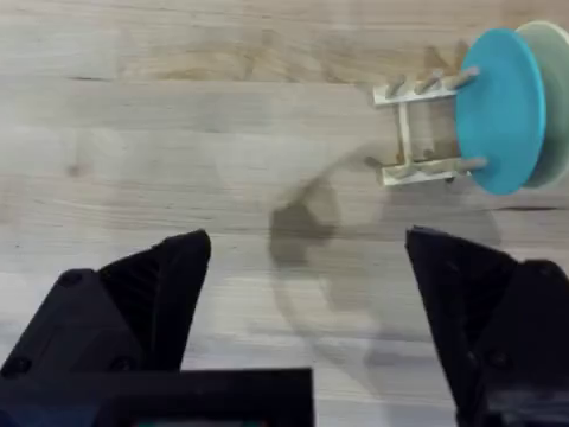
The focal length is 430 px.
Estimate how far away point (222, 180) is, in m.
0.390
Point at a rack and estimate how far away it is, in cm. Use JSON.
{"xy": [424, 131], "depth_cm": 37.3}
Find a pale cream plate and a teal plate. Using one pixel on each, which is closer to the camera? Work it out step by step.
Pale cream plate: pixel (562, 96), depth ≈ 26.6 cm
Teal plate: pixel (499, 109), depth ≈ 30.0 cm
Comparison: 26.6 < 30.0
Closer: pale cream plate
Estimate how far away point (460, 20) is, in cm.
37.0
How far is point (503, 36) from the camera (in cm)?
28.2
